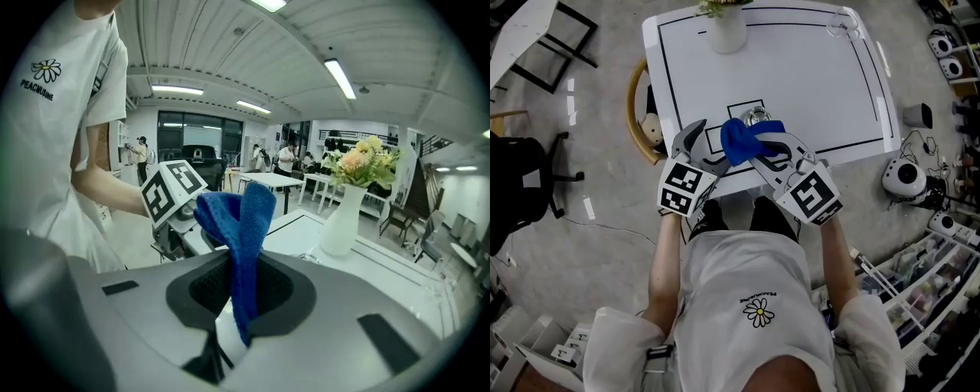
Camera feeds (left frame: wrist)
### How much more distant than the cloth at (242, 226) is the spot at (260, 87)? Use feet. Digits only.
7

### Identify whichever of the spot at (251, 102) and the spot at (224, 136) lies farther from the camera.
spot at (224, 136)

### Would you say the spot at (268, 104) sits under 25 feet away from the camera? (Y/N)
Y

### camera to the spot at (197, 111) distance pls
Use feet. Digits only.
12

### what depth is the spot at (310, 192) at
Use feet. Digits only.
11

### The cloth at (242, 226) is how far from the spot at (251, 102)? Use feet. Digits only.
14

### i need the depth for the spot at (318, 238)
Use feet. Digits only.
1

